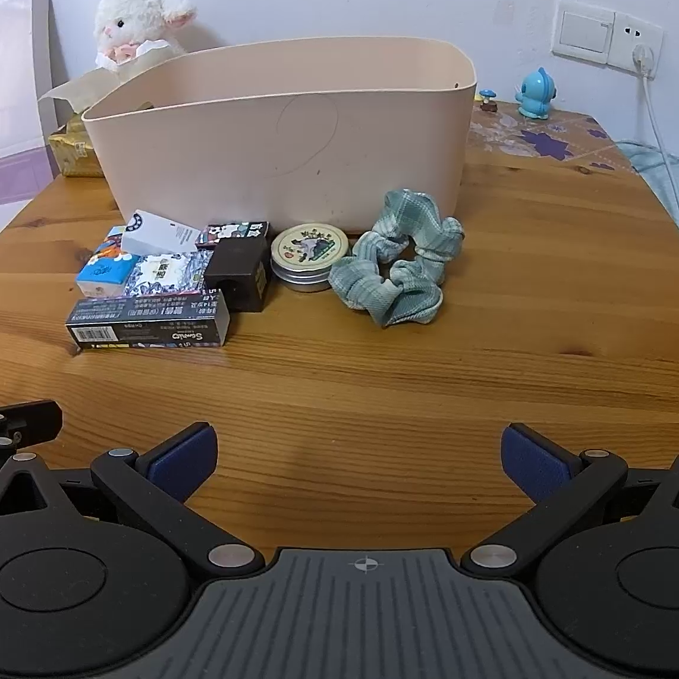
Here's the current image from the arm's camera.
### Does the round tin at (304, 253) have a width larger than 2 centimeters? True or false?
true

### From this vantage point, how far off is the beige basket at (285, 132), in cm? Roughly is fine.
About 26 centimeters from the camera.

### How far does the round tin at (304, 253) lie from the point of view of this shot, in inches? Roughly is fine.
I'd estimate 11 inches.

